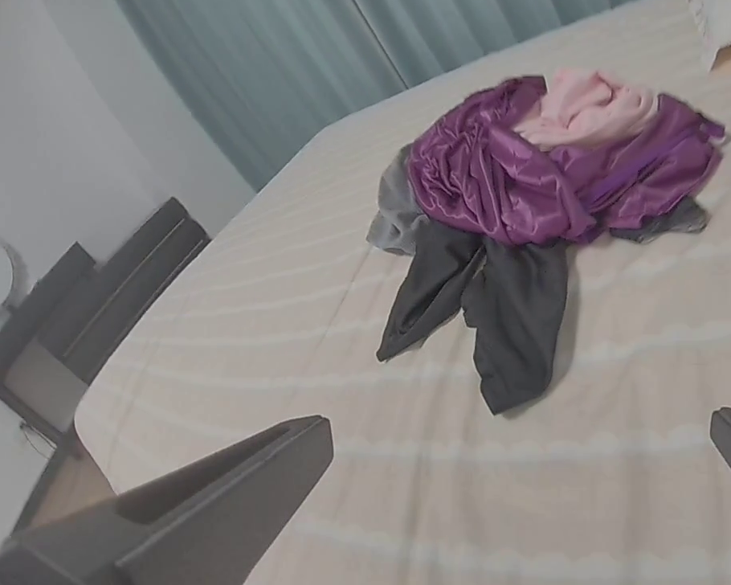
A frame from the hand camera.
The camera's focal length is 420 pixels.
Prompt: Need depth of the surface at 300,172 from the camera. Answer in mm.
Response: 1399mm.

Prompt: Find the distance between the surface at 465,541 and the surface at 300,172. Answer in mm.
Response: 1297mm.

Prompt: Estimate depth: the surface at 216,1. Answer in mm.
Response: 1963mm.

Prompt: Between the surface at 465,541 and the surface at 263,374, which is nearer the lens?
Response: The surface at 465,541.

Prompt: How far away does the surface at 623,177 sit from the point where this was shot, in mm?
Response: 326mm.

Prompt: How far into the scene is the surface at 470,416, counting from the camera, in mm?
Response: 332mm.

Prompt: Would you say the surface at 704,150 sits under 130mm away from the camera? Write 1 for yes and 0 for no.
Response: 0

